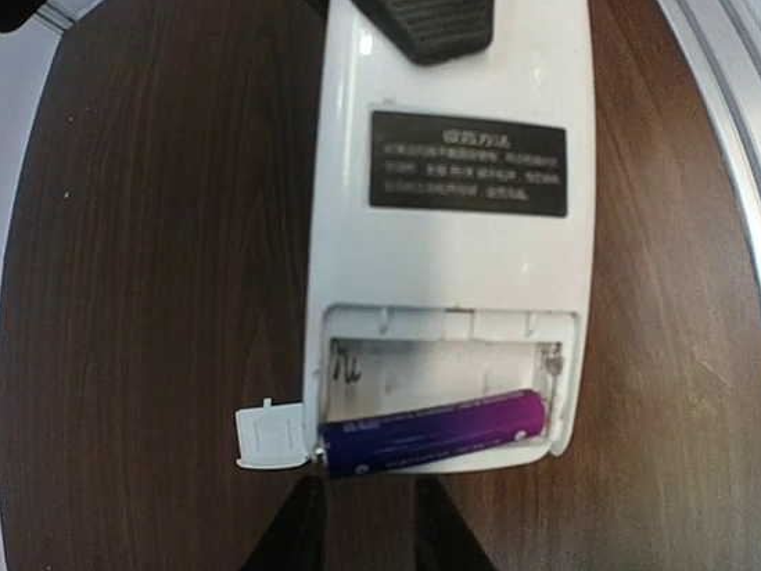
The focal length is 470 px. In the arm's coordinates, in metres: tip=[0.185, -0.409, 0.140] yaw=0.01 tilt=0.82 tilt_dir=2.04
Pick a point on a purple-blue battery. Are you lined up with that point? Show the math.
Purple-blue battery: pixel (399, 441)
Where the gripper would land if it went straight down: (484, 438)
Error right in the picture ≈ 0.014 m (as if seen from straight overhead; perspective puts the point's pixel left of the landing spot)
Error up in the picture ≈ 0.016 m
Picture right, in the arm's axes = (cos(yaw), sin(yaw)) = (cos(0.01), sin(0.01)) = (1.000, 0.010)
Picture up, in the arm's axes = (-sin(yaw), cos(yaw)) = (-0.010, 1.000)
Move = error right * picture right + error up * picture up = 0.014 * (1.000, 0.010) + 0.016 * (-0.010, 1.000) = (0.014, 0.016) m
Target = tip + move = (0.185, -0.409) + (0.014, 0.016) = (0.199, -0.393) m
Length of the move = sqrt(0.014^2 + 0.016^2) = 0.021 m
Lined up (within 0.02 m)? 0.021 >= 0.02, so no
